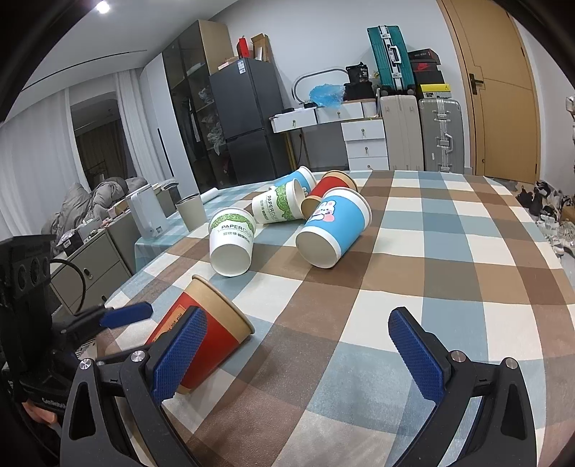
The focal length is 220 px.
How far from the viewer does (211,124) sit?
222.8 cm

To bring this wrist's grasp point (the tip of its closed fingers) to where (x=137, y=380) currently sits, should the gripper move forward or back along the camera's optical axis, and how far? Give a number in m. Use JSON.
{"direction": "back", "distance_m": 0.079}

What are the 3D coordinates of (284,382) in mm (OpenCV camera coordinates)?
(-10, 105, 148)

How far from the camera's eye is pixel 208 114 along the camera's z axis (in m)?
2.157

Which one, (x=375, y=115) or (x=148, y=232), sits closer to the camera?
(x=148, y=232)

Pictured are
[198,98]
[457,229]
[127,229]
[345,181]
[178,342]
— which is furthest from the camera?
[198,98]

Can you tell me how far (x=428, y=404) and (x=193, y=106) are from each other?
3119mm

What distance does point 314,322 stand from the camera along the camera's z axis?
0.196 meters

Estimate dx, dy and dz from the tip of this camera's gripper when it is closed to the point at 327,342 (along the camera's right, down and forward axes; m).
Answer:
(0.025, 0.044, 0.044)

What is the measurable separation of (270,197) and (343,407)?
328 millimetres

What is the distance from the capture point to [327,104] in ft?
5.329

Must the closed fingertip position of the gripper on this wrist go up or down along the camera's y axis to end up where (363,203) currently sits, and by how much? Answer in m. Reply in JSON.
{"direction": "up", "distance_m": 0.092}

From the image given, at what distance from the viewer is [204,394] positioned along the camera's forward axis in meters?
0.144

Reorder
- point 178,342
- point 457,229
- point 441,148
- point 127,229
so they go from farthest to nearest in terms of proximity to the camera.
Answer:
point 441,148 → point 127,229 → point 457,229 → point 178,342

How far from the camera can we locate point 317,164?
2.220 m

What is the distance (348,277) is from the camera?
0.236m

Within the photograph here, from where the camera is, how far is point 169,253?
0.410m

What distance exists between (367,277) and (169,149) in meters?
3.358

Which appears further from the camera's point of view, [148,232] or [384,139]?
[384,139]

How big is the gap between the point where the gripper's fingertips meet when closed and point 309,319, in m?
0.078

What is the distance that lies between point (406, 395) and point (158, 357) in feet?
0.500

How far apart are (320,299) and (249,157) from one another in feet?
7.254

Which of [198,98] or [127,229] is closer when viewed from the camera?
[127,229]

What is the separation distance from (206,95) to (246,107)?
2.530ft

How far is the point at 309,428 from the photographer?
0.367ft

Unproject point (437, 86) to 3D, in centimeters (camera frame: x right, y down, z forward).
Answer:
(113.3, -129.7, 113.8)

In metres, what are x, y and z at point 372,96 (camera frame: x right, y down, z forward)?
(0.637, -1.266, 1.453)
